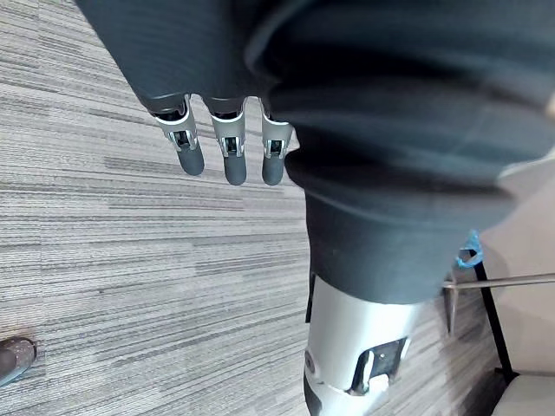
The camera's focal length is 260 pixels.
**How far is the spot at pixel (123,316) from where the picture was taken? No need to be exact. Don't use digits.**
five hundred eight millimetres

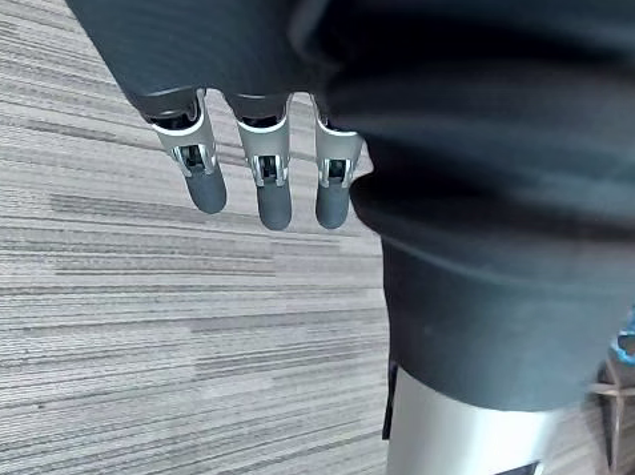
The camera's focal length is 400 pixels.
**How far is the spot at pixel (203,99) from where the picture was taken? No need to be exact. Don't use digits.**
one hundred twenty-five millimetres

